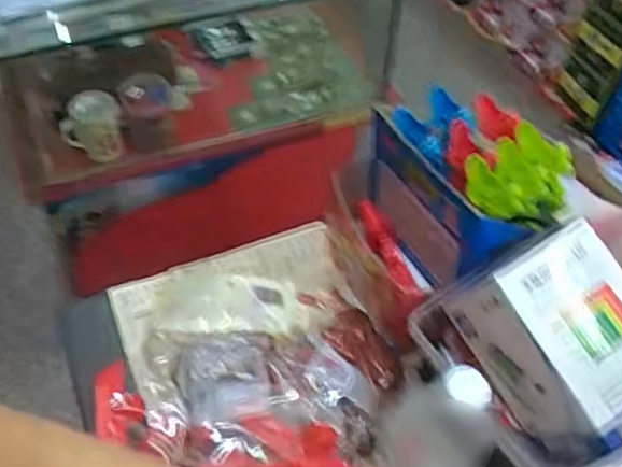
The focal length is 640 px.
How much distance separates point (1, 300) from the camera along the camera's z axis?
1687mm

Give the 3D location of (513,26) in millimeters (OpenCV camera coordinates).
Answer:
(691, -706, 2187)

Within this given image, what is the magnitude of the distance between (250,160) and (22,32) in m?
0.427

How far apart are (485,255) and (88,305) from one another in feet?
1.540

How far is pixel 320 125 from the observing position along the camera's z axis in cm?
117.8

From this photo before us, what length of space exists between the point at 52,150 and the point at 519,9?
166.4 cm

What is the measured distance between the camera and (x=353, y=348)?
0.664 m

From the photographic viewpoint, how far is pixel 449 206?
2.120 feet

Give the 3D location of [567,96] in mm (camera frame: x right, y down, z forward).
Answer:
(766, -410, 1918)

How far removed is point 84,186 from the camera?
43.44 inches

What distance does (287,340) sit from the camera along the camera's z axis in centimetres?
66.1

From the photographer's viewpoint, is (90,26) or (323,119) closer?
(90,26)

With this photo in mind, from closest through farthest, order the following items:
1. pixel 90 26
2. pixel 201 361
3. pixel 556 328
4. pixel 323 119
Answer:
pixel 556 328, pixel 201 361, pixel 90 26, pixel 323 119

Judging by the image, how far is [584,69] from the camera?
1.830 meters

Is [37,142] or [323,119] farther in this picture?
[323,119]

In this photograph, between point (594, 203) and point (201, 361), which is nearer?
point (201, 361)

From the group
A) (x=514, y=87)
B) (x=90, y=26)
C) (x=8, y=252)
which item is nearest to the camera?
(x=90, y=26)

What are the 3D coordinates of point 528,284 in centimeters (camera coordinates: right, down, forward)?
(16.8, 3.9, 49.6)

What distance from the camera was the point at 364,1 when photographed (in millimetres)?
1045

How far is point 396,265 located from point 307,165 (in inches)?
19.57

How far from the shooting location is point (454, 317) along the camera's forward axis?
0.588 metres

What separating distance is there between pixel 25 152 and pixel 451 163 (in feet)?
2.369

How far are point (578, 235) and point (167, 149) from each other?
2.559ft
